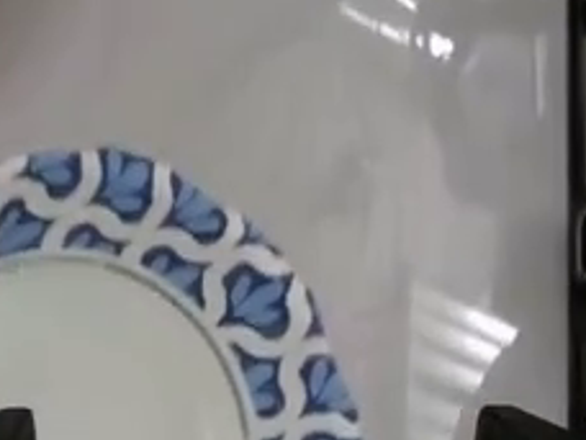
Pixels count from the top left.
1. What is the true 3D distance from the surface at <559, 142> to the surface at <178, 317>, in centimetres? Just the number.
32.8
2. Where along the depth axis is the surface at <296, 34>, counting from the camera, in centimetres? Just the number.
41.8
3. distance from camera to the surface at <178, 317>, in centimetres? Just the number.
29.1
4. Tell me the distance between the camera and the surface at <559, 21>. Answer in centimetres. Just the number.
59.1
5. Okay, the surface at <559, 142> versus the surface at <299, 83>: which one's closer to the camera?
surface at <299, 83>
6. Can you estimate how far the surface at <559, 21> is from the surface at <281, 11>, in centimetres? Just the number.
25.3
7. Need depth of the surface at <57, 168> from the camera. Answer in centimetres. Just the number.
24.9
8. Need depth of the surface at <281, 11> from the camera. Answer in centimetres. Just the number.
41.5
